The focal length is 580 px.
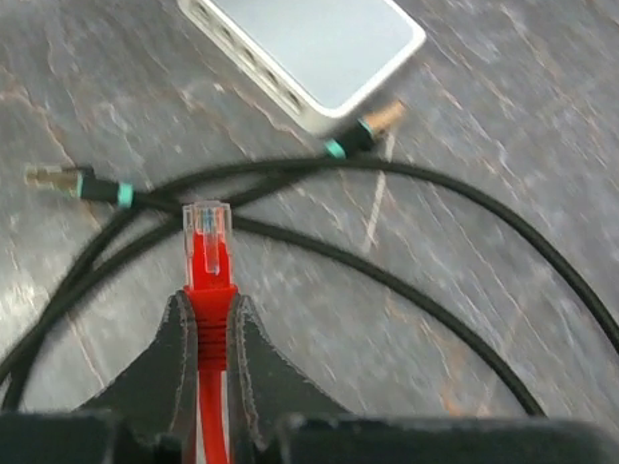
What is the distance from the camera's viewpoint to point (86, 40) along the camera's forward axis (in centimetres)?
26.0

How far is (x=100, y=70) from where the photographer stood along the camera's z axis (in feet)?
0.848

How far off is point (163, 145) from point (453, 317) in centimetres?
15.2

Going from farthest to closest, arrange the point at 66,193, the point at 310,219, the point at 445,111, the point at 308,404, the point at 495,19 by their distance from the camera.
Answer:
the point at 495,19 > the point at 445,111 > the point at 310,219 > the point at 66,193 > the point at 308,404

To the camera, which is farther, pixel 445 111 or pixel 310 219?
pixel 445 111

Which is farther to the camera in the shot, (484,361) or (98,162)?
(484,361)

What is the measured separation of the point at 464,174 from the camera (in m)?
0.295

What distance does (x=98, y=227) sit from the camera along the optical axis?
0.788 ft

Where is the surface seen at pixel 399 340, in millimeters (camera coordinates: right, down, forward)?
(39, 48, 264)

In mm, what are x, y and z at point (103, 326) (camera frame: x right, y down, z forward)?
(-86, 40, 231)

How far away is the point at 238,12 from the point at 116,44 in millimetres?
60

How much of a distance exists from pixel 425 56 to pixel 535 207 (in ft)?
0.304

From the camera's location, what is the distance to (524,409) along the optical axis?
0.892 ft

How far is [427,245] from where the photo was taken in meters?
0.280

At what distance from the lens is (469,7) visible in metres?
0.321

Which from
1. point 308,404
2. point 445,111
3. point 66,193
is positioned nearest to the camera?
point 308,404

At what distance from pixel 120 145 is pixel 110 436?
9.35 inches

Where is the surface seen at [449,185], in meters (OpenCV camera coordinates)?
(0.065, -0.022, 0.287)

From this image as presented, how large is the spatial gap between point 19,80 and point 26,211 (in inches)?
2.46

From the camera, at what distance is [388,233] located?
0.906 ft

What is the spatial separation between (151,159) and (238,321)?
154 mm

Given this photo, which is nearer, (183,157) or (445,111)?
(183,157)

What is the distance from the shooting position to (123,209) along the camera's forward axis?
24.1 centimetres
